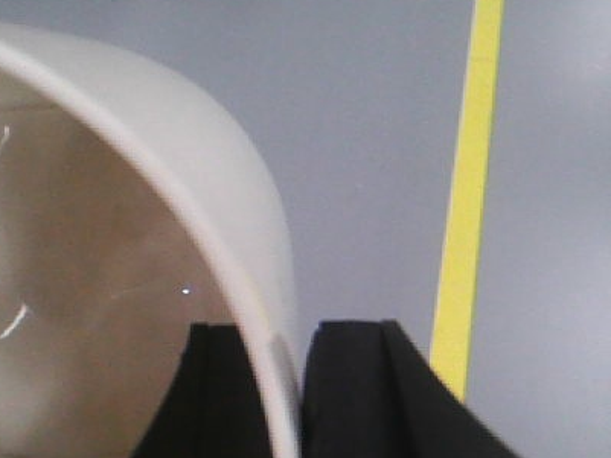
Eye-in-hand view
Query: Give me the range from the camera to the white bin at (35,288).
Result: 21.3 centimetres.
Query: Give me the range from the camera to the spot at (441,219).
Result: 127.2 centimetres.
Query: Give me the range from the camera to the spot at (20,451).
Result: 21.0 centimetres.
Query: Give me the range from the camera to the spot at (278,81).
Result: 146.4 centimetres.
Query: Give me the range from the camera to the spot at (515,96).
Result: 141.9 centimetres.
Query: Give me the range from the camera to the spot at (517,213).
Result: 129.8 centimetres.
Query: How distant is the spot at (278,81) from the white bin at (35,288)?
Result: 128.8 centimetres.
